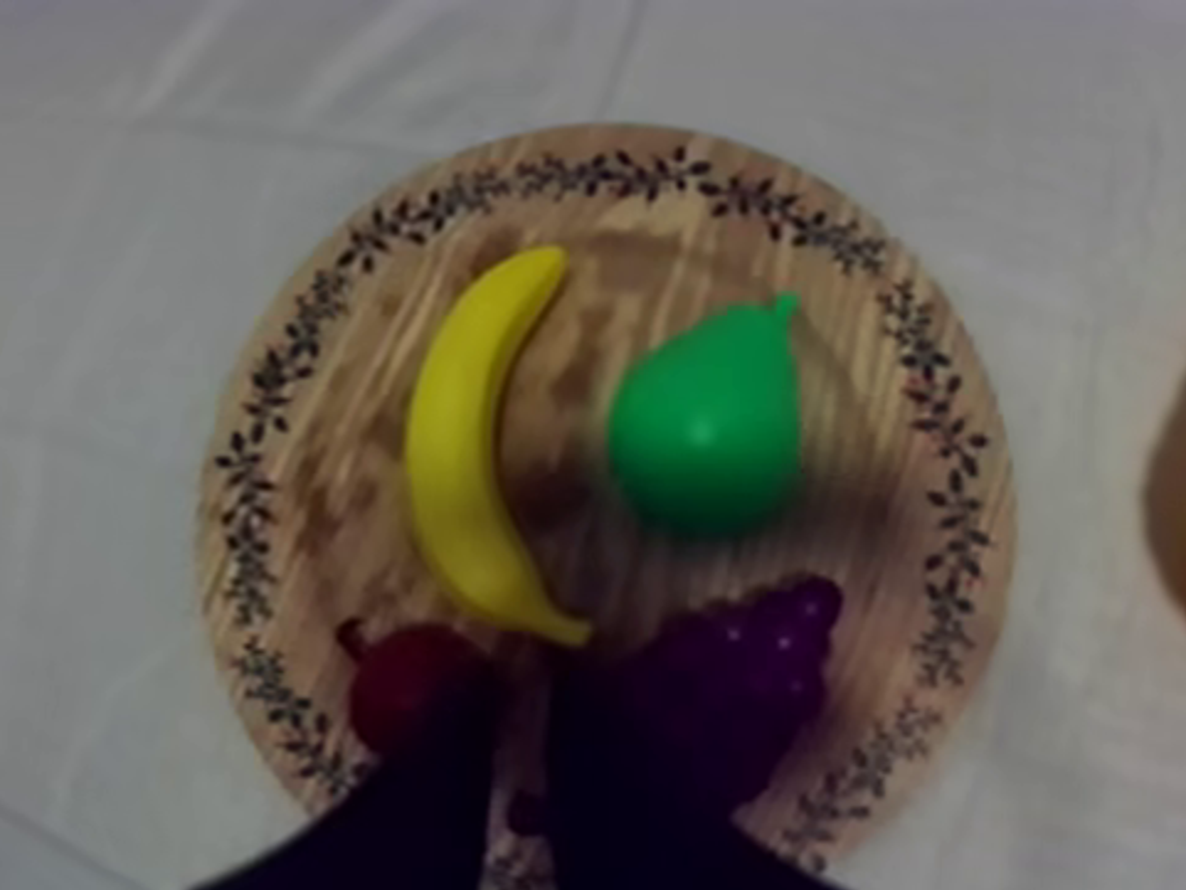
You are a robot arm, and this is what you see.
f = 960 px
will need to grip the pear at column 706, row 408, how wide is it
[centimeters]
~6.3 cm.

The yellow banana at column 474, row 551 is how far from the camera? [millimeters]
~323 mm.

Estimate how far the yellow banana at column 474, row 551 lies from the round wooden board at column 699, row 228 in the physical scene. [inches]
~5.9 in.

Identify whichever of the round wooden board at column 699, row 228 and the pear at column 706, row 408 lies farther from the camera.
The round wooden board.

